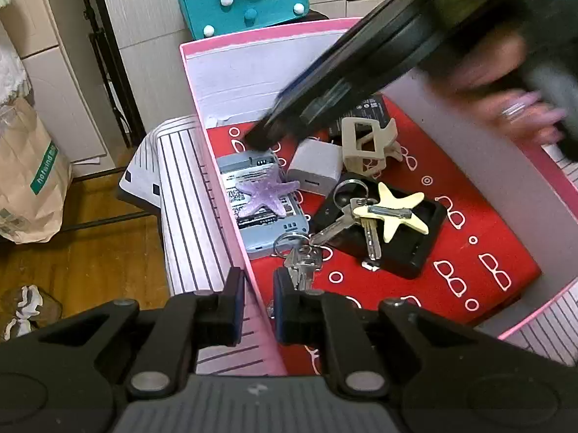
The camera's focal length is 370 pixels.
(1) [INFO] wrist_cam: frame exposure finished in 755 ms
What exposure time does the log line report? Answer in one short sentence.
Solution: The log reports an exposure time of 755 ms.
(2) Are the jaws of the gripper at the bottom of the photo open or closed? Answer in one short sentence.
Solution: The gripper's jaws are open, with a gap between them.
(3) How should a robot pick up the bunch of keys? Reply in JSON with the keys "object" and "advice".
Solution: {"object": "keys", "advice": "Grip the ring or one key firmly and lift slowly, so the loose keys don't snag on nearby things."}
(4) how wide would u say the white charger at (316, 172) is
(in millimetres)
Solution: 42 millimetres
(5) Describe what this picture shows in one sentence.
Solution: A gripper reaches towards a pink-edged box with a red patterned base, which holds small items such as keys, star shapes and a hard drive, while a hand is blurred at the upper right.
